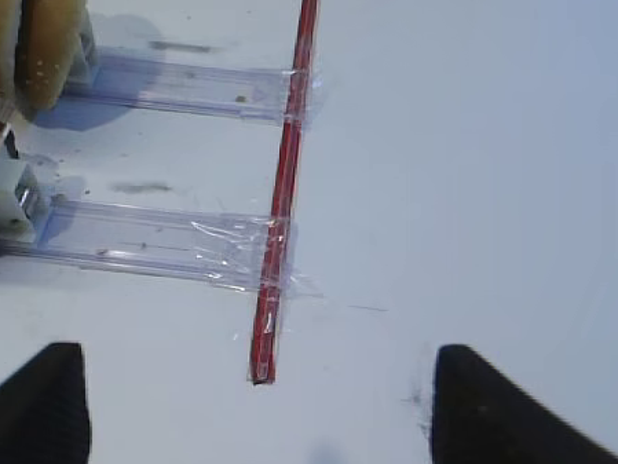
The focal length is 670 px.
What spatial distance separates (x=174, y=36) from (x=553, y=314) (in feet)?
0.892

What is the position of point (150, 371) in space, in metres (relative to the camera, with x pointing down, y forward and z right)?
(0.061, 0.295, -0.070)

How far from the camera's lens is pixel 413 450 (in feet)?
0.935

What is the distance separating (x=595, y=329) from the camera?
0.323 metres

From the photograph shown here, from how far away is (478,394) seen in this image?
100mm

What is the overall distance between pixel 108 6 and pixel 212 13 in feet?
0.225

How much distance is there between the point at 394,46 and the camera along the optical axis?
1.396 ft

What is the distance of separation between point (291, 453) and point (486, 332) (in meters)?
0.106

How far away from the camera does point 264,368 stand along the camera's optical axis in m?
0.299

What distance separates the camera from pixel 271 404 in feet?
0.955

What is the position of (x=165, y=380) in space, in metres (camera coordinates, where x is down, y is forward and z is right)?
(0.065, 0.293, -0.063)

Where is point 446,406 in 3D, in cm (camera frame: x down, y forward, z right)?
(2.8, 11.3, 2.2)

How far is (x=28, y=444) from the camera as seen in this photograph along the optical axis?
91 millimetres

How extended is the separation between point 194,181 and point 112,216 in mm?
47

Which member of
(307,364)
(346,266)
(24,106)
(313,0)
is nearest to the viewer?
(307,364)

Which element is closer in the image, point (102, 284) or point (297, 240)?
point (102, 284)

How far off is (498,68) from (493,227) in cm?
12.2

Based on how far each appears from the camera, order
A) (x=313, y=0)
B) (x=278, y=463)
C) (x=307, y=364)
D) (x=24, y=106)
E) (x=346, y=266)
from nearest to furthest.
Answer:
1. (x=278, y=463)
2. (x=307, y=364)
3. (x=346, y=266)
4. (x=24, y=106)
5. (x=313, y=0)

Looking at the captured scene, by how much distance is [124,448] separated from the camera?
275mm

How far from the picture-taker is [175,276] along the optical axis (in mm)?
322

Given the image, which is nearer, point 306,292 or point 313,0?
point 306,292

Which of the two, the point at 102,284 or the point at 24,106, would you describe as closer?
the point at 102,284

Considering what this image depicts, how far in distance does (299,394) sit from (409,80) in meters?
0.208
